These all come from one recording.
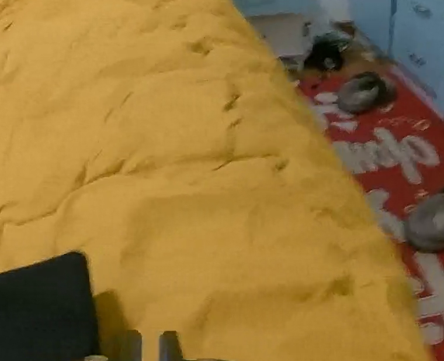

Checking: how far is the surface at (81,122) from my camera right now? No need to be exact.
36 cm

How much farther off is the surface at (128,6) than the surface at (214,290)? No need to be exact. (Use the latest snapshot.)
46 cm

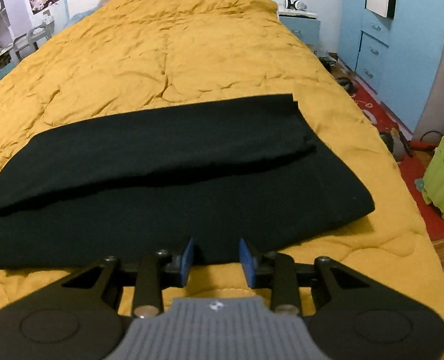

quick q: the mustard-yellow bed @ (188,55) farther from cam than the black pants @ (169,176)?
Yes

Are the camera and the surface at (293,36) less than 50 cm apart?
No

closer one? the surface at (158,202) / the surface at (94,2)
The surface at (158,202)

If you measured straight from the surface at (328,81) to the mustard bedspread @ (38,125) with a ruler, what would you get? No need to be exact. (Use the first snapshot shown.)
140 cm

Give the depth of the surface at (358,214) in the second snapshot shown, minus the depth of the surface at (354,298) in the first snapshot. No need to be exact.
-6 cm

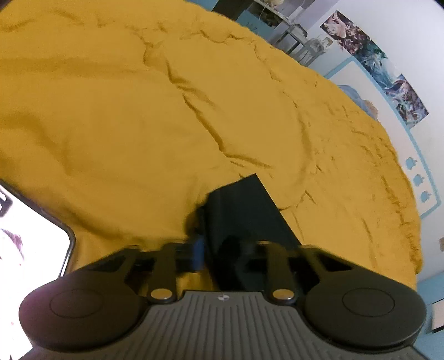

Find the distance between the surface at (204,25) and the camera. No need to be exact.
38 cm

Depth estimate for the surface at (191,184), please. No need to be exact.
19 cm

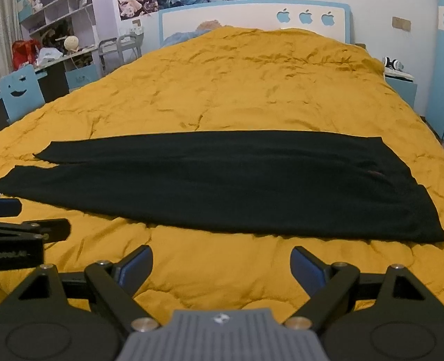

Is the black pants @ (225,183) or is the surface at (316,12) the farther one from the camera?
The surface at (316,12)

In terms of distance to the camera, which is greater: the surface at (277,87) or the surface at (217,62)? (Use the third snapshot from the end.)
The surface at (217,62)

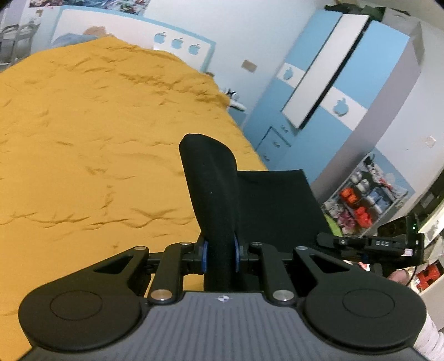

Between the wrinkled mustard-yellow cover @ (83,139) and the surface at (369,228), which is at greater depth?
The surface at (369,228)

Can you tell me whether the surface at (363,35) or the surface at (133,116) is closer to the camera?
The surface at (133,116)

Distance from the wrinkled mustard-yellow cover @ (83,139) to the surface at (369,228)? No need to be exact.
191 cm

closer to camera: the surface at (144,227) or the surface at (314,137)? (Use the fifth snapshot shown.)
The surface at (144,227)

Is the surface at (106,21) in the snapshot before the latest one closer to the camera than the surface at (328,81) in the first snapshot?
No

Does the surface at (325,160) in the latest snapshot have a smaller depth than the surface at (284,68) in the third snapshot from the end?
No

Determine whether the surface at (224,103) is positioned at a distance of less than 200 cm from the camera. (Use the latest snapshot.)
Yes

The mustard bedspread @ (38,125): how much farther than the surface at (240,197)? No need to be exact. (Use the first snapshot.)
9 cm

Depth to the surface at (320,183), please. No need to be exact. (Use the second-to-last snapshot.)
38 cm

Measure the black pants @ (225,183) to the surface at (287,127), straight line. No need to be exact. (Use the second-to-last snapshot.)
29 cm

